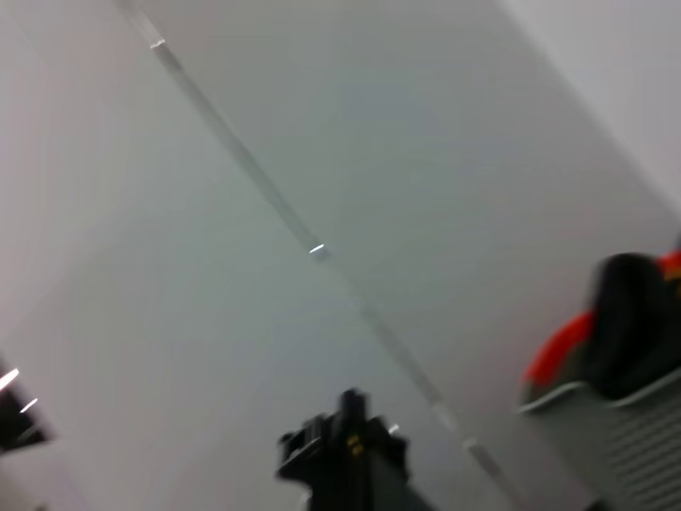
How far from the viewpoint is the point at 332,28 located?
0.853 m

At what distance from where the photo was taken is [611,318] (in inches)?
22.92

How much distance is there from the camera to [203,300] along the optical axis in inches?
32.48

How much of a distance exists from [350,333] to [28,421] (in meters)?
0.419

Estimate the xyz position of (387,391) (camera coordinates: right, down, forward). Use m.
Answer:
(0.050, 0.166, 0.800)

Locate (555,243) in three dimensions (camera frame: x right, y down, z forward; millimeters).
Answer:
(265, -18, 824)

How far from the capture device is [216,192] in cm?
83.1

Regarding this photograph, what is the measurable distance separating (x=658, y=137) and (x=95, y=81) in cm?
72.2

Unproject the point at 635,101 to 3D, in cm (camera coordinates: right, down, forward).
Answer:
(35.5, -19.2, 80.1)

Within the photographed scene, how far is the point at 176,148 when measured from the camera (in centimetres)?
83.9

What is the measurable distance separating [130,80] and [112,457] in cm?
48.5

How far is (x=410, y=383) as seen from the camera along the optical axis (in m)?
0.801

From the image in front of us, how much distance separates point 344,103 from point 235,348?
1.133 feet

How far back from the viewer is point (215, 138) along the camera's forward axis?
0.839 meters

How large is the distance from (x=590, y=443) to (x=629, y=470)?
38 millimetres

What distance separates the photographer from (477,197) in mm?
829

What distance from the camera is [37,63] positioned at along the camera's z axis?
2.827 feet

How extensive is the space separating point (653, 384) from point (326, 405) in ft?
1.290
